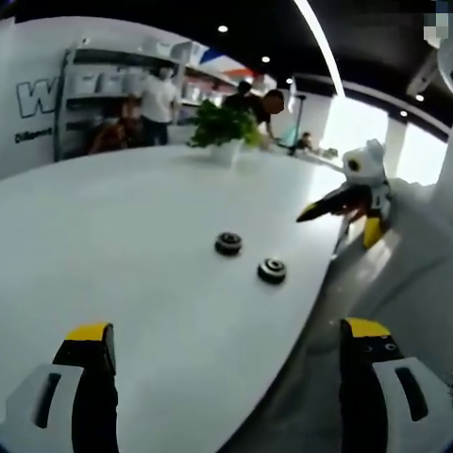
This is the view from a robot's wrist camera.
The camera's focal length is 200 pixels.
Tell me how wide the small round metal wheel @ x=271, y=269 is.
0.041m.
